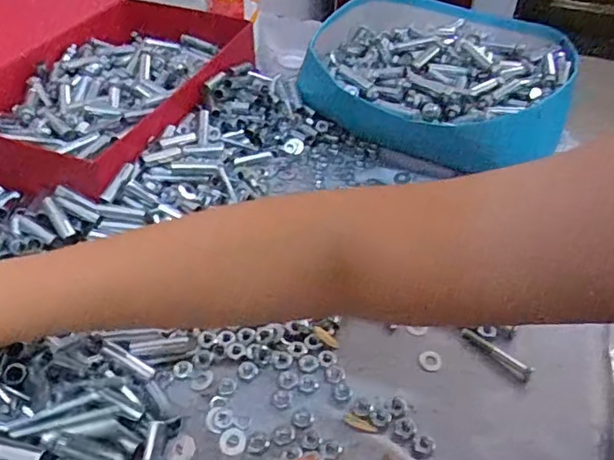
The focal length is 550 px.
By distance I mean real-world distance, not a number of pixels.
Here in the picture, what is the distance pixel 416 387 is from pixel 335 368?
59mm

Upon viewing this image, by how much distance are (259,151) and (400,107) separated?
149 millimetres

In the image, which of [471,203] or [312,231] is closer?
[471,203]

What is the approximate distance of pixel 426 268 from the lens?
324mm

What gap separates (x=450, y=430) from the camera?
370mm

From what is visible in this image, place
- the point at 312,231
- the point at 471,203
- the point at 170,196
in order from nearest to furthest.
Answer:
1. the point at 471,203
2. the point at 312,231
3. the point at 170,196

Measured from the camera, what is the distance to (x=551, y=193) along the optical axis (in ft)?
0.936

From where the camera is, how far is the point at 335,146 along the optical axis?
1.952 feet

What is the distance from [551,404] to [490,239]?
6.38 inches

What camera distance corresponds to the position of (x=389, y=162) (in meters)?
0.589

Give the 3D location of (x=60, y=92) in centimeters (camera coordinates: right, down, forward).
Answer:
(-24.4, -13.6, 55.0)

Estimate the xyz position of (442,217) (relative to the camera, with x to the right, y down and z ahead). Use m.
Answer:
(0.077, -0.007, 0.311)

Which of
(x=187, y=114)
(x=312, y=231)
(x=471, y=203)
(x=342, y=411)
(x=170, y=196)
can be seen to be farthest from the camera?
(x=187, y=114)

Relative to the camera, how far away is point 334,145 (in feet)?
1.956

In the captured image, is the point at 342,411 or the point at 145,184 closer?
the point at 342,411

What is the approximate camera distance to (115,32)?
697 mm

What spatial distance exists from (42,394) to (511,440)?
0.994 ft

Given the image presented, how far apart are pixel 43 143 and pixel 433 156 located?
0.369 m

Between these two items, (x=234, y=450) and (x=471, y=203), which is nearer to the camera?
(x=471, y=203)

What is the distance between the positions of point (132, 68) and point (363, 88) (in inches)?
9.81

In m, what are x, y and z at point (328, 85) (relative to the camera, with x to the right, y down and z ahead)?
(0.022, -0.145, 0.548)

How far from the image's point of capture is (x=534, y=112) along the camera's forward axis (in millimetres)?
517

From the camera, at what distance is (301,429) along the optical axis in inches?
14.34
